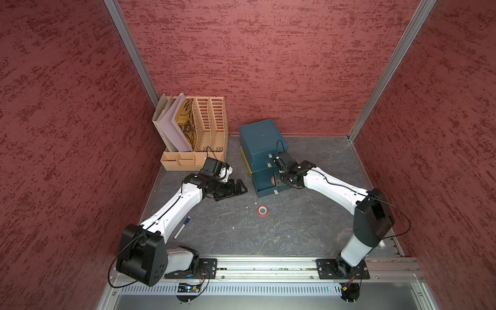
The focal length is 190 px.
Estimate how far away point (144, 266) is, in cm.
40.8
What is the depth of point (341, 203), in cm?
52.4
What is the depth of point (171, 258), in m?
0.523
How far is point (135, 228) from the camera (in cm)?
42.6
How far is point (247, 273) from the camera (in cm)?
74.9
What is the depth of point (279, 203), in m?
0.943
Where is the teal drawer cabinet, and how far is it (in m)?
(260, 142), 0.904 m
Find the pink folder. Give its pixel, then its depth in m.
(176, 142), 1.007 m
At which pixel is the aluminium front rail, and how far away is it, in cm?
(231, 269), 76.5 cm
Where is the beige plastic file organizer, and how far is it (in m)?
(207, 139), 1.193 m
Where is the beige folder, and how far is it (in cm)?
(169, 147), 101.0 cm
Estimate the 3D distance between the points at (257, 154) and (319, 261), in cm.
51.5
